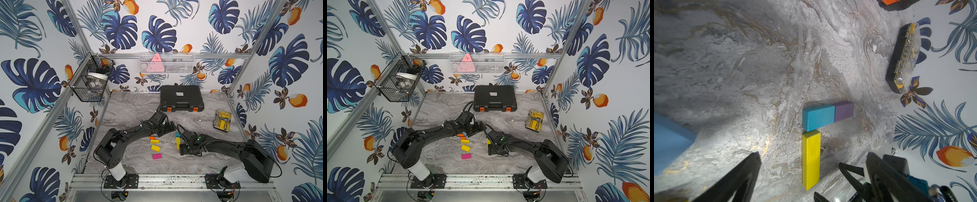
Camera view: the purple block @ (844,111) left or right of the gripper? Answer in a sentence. The side of the gripper that the purple block @ (844,111) is on is the right.
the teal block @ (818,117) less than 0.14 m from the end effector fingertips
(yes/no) Yes.
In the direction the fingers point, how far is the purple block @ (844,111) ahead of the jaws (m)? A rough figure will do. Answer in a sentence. Depth-wise, along the approach, the purple block @ (844,111) lies in front of the fingers by 0.12 m.
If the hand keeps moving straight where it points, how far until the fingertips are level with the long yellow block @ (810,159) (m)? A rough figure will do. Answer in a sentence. Projected onto the approach axis, the distance from the fingertips to the long yellow block @ (810,159) comes to 0.06 m.
